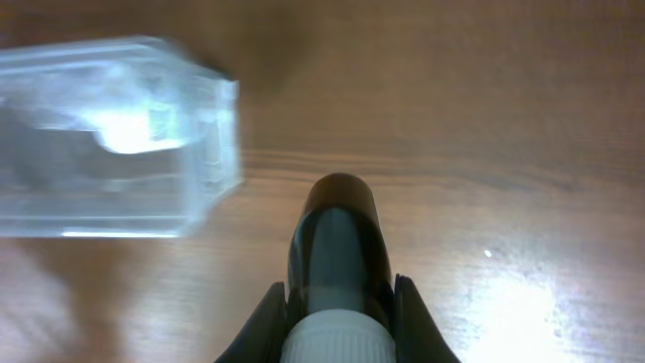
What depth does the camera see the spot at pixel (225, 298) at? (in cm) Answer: 35.2 cm.
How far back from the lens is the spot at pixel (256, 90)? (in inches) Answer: 11.7 in.
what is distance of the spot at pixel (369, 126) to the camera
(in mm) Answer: 286 mm.
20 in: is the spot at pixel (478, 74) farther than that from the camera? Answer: No.
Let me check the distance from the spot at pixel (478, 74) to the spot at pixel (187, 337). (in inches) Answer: 15.8 in.
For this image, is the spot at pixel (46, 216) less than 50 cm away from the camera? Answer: Yes.
